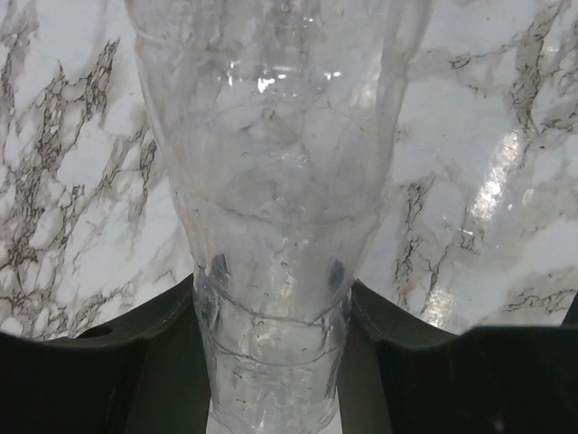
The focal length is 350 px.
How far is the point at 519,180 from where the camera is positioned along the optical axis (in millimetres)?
224

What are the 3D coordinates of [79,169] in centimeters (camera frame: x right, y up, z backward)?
(-17.3, 4.2, -28.6)

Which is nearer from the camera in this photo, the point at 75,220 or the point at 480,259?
the point at 480,259

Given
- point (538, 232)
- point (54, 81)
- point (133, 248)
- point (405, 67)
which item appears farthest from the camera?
point (54, 81)

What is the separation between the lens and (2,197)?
0.300 metres

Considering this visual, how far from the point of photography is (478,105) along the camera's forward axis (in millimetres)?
231

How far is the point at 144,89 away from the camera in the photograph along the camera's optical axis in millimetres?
278

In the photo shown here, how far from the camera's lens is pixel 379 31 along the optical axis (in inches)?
9.96

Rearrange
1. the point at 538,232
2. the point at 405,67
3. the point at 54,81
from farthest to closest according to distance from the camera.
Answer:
the point at 54,81
the point at 405,67
the point at 538,232

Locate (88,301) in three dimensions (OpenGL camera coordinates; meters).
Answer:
(-0.162, -0.064, -0.279)

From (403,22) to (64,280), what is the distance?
0.324 meters

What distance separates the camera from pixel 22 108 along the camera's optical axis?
30.0 cm

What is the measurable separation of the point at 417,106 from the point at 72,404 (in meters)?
0.245

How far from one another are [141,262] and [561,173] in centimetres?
29.7

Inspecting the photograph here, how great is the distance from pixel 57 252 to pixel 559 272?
1.198ft

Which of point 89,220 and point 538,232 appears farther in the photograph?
point 89,220

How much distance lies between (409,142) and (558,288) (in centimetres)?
13.0

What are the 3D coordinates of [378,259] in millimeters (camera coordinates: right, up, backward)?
(59, -26, -238)

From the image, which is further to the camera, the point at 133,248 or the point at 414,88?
the point at 133,248

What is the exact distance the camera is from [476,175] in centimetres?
22.9

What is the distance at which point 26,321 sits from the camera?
28.9 cm

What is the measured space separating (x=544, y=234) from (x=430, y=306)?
0.274 ft

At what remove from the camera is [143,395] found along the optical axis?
2.61 inches
